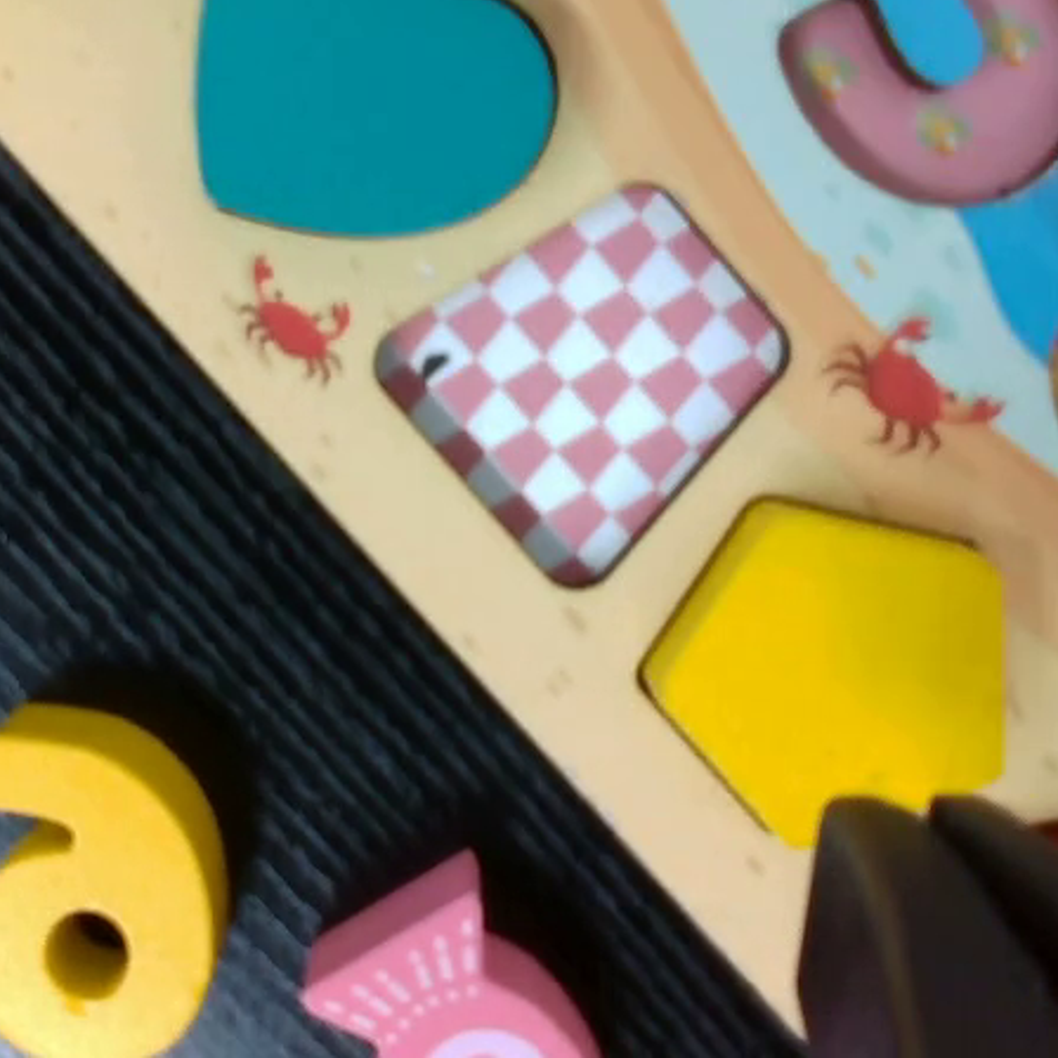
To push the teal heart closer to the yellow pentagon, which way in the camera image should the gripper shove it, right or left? Right.
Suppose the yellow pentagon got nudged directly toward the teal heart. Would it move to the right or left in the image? Left.
